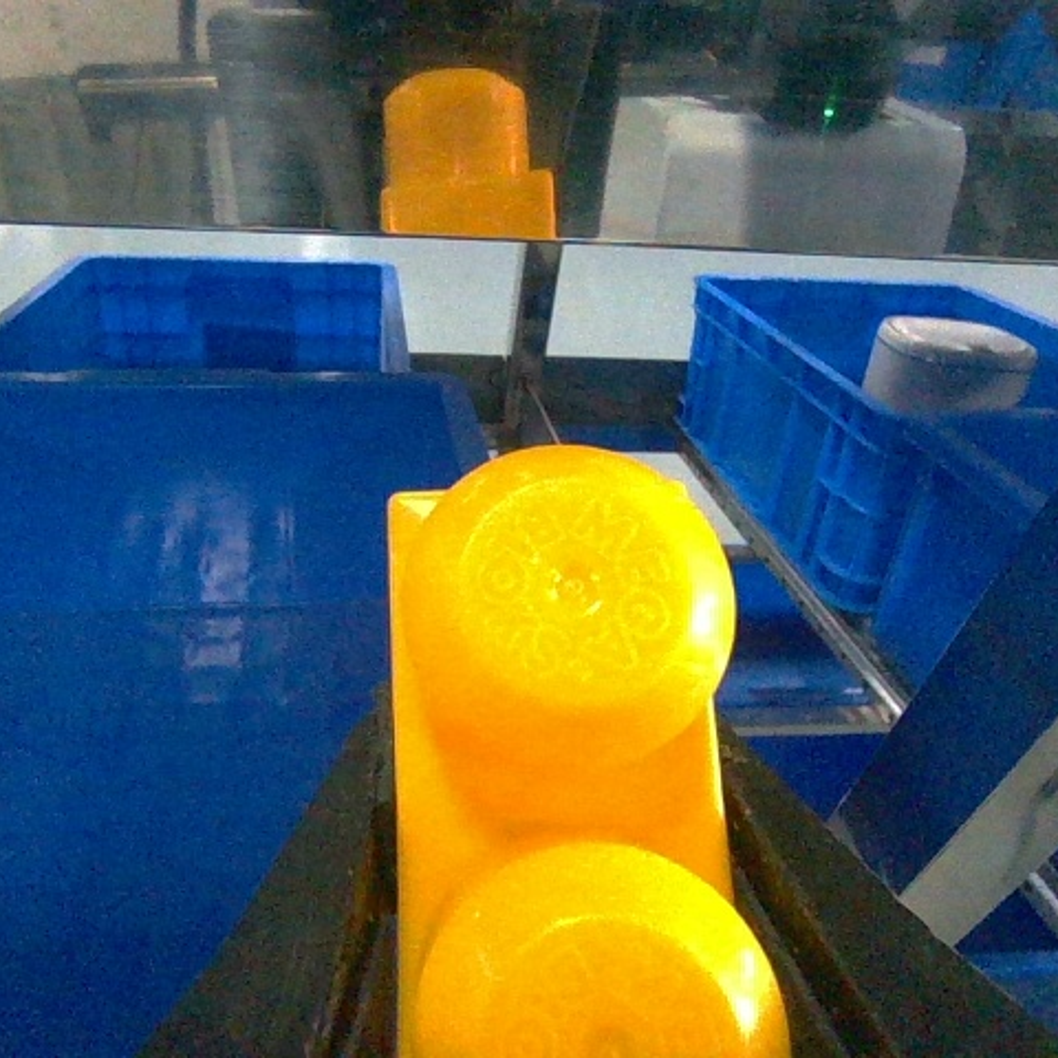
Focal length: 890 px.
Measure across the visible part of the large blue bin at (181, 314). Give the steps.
Real span ≈ 33.3 cm
Edge pixels: (3, 314), (402, 314)
Span in the image = 402 − 3 = 399 px
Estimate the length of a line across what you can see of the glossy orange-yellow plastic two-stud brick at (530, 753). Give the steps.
Real span ≈ 2.8 cm
Edge pixels: (398, 756), (716, 750)
Span in the image = √((716 − 398)² + (756 − 750)²) = 318 px
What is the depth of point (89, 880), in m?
0.441
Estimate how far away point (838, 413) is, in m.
0.680
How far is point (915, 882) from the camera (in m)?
0.266
